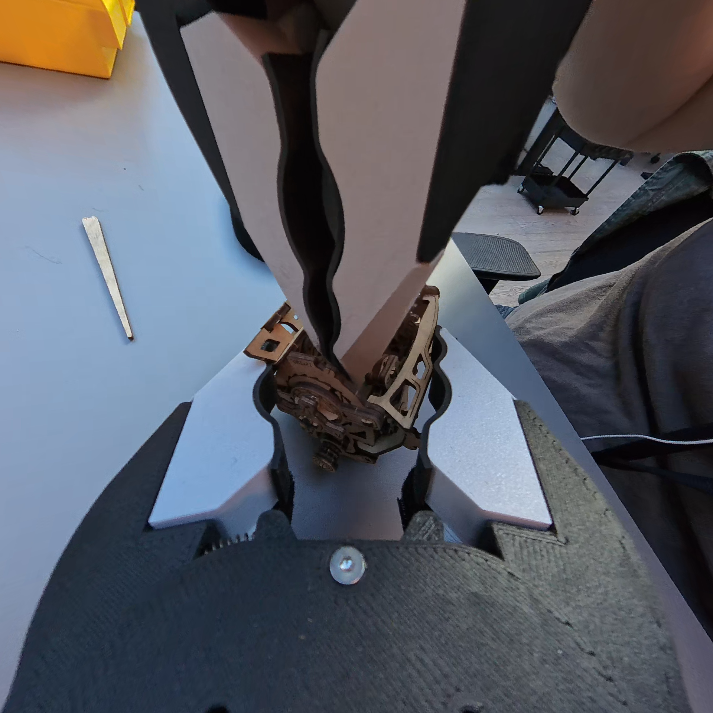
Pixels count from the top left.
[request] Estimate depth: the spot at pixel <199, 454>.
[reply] The spot at pixel <199, 454> sits about 7.4 centimeters away.
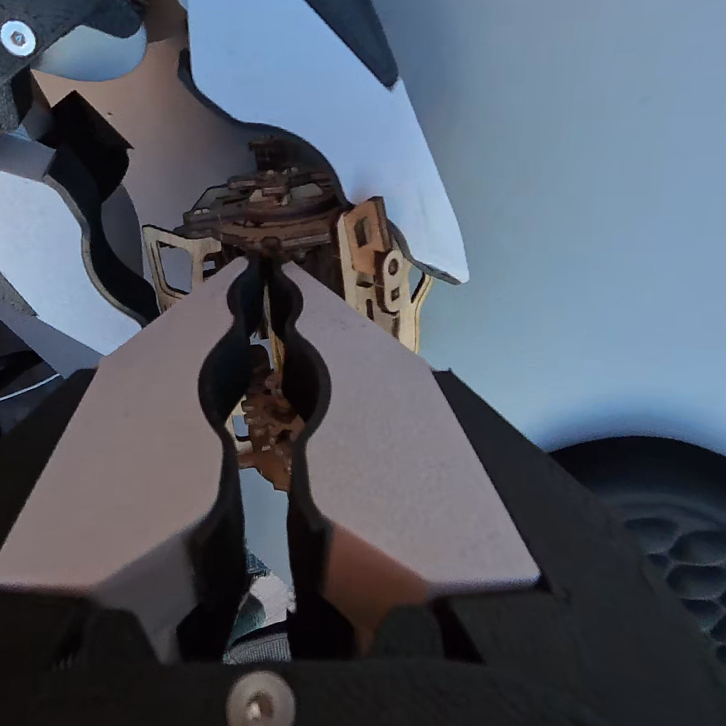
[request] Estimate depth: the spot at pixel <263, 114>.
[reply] The spot at pixel <263, 114> sits about 10.8 centimeters away.
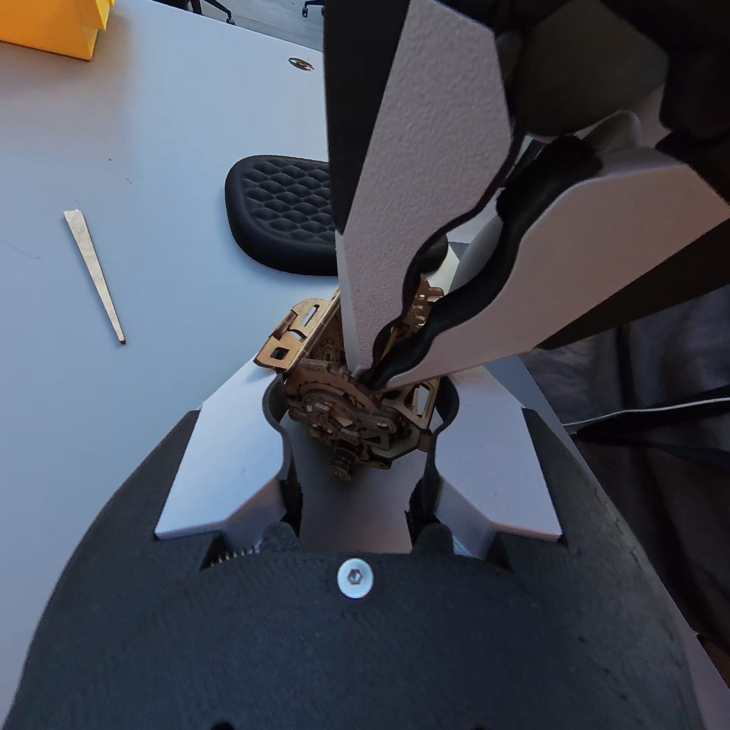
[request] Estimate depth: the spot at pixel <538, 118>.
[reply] The spot at pixel <538, 118> sits about 6.9 centimeters away.
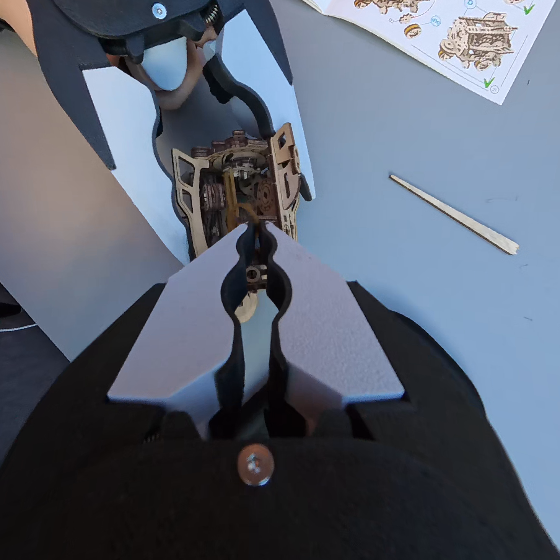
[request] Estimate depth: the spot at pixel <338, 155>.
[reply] The spot at pixel <338, 155> sits about 22.6 centimeters away.
